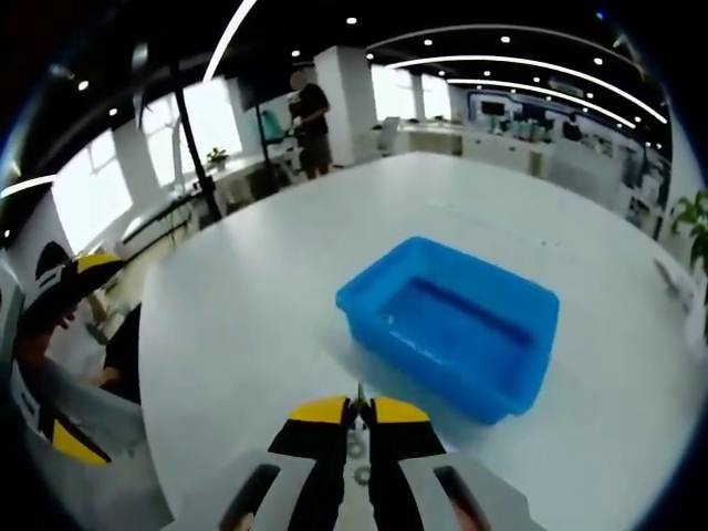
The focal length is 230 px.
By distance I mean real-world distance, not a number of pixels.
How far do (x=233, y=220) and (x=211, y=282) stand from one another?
0.277 m

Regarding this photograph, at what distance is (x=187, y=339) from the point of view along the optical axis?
9.62 inches

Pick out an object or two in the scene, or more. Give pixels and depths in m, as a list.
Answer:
- container [449, 321]: 0.219 m

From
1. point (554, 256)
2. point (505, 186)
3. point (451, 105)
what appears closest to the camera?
point (554, 256)

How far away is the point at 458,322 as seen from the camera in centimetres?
21.6

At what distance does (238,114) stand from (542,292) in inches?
160.31

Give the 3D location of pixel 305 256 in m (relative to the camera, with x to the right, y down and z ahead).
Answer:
(-0.078, -0.040, 0.347)

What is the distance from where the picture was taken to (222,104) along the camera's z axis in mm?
2320

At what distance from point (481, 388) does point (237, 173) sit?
1973mm

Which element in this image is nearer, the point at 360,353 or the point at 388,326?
the point at 388,326

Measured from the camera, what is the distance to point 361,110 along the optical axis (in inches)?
111.65

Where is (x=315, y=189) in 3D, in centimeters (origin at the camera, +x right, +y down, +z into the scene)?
(-11.5, -25.9, 61.1)

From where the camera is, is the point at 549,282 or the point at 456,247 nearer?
the point at 549,282

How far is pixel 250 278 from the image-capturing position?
0.325 metres

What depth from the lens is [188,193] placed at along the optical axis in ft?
1.674

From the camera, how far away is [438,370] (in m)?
0.139

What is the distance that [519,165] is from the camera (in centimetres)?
159.4

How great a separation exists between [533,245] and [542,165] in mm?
2447
